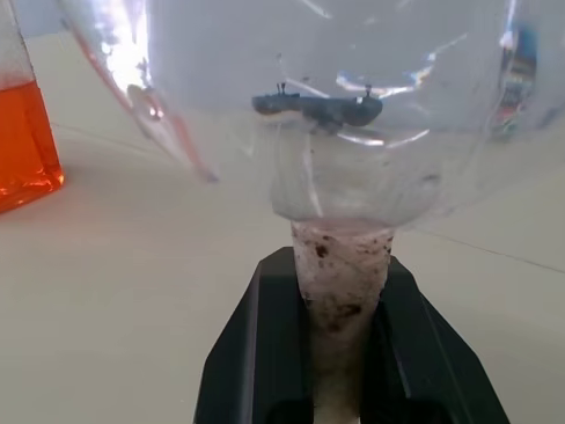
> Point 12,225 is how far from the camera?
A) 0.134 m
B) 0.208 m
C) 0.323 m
B) 0.208 m
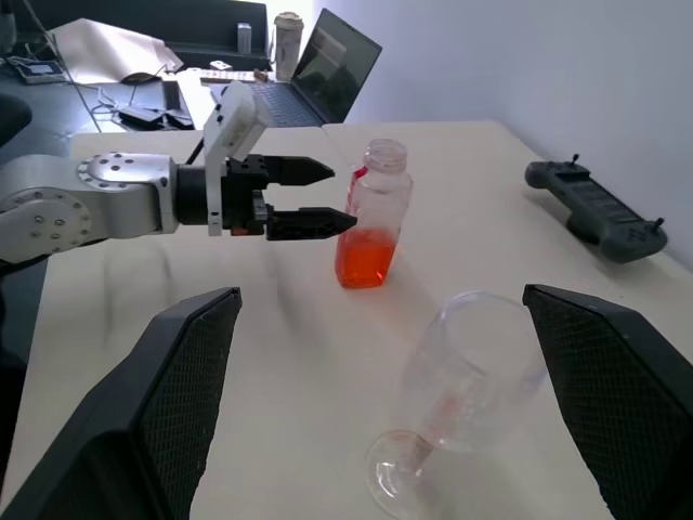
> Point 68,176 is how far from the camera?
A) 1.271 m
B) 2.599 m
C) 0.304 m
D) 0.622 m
C) 0.304 m
